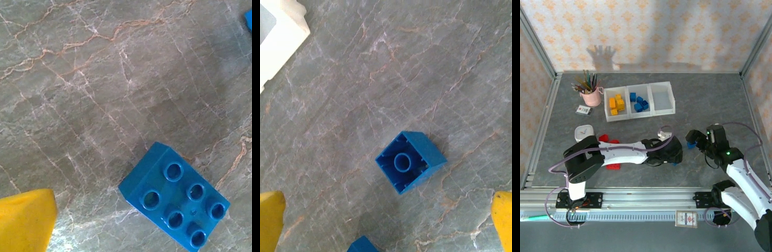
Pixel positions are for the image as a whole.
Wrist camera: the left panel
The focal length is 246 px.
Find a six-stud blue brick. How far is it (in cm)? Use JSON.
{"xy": [174, 196], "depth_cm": 11.5}
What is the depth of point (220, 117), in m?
0.146
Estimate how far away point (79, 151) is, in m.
0.121
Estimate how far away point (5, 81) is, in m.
0.110
